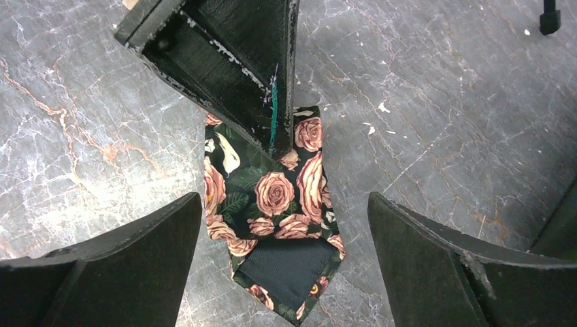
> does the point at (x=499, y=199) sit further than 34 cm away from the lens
no
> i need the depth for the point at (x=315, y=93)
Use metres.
around 0.245 m
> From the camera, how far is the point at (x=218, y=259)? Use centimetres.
around 19.6 cm
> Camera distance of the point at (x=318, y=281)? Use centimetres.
around 19.8 cm
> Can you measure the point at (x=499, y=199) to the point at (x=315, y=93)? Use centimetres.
around 17.9 cm
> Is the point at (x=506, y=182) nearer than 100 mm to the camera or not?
no
